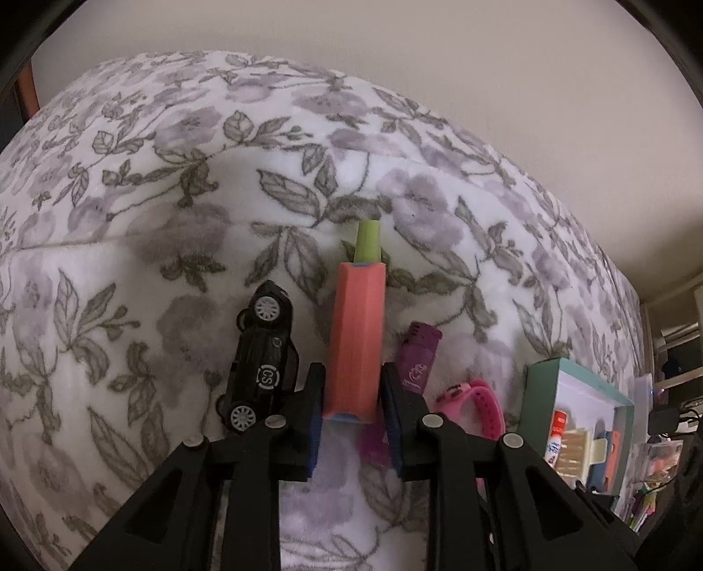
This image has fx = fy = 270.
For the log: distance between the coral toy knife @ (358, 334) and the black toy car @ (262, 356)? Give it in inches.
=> roughly 1.5 in
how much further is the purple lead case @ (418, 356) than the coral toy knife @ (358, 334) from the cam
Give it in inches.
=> Around 1.3 in, I think.
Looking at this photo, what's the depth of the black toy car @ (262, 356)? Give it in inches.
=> 3.9 in from the camera.
